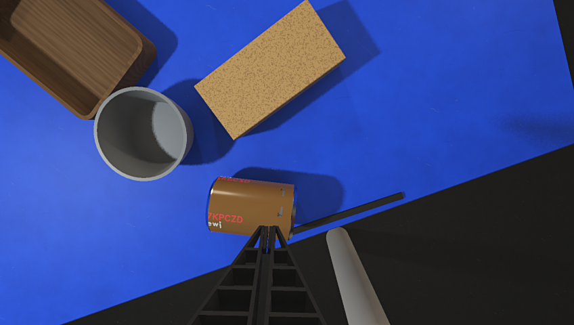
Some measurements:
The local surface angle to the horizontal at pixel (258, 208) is 20 degrees.
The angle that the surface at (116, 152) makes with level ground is 79 degrees.
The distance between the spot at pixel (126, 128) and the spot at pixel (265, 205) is 8.9in.
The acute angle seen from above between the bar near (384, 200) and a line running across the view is 20 degrees.
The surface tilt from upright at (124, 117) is 13 degrees.
